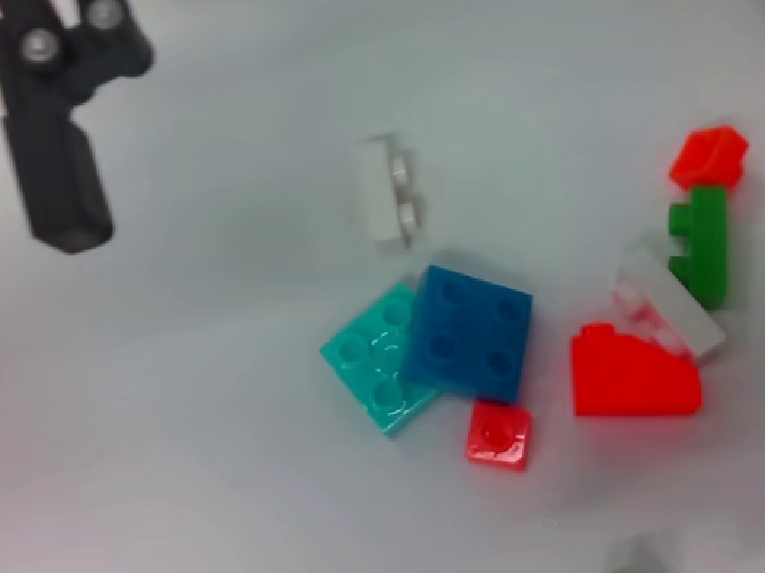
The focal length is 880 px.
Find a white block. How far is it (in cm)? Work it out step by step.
Location: (647, 294)
Endpoints: (621, 263), (704, 357)
Size in pixels = √((704 − 621)² + (357 − 263)²) = 125 px
Real size ≈ 3.2 cm
Distance from the camera = focal length × real size ÷ size in pixels = 880 × 3.2 ÷ 125 = 22.5 cm
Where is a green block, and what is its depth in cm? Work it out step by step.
Location: (700, 221)
Endpoints: (698, 186), (698, 301)
Size in pixels = 301 − 186 = 115 px
Real size ≈ 3.2 cm
Distance from the camera = focal length × real size ÷ size in pixels = 880 × 3.2 ÷ 115 = 24.5 cm
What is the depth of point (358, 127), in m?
0.284
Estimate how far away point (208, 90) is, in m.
0.298
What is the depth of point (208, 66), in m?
0.302
